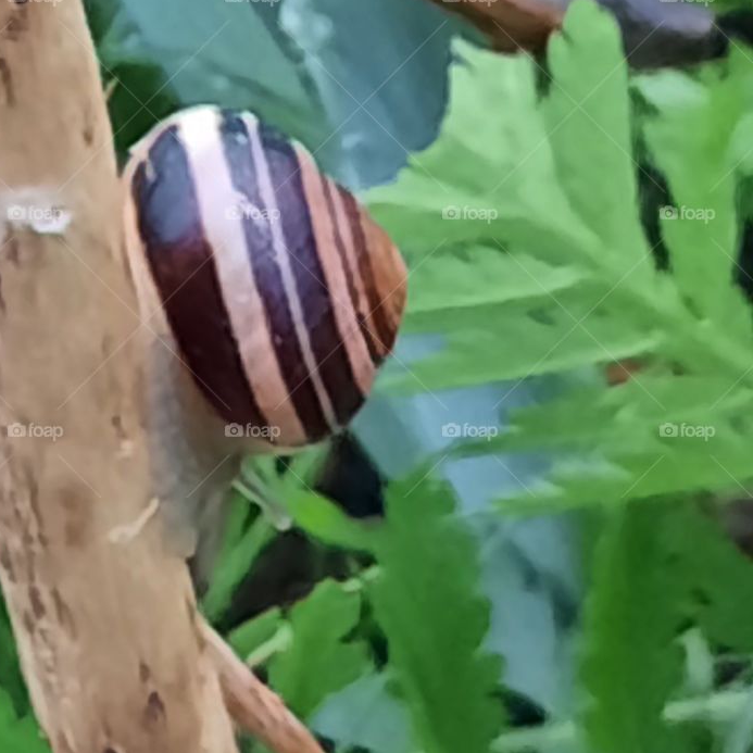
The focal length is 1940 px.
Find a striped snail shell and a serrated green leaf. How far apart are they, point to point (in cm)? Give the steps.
Striped snail shell: pixel (260, 274), depth ≈ 12.6 cm
Serrated green leaf: pixel (443, 645), depth ≈ 13.1 cm
Difference across the image ≈ 2.8 cm
Depth difference = 13.1 − 12.6 = 0.5 cm
Distance = √(difference across the image² + depth difference²) = √(2.8² + 0.5²) = 2.8 cm
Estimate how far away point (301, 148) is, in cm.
13.0
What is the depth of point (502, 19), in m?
0.132
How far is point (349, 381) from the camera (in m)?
0.129
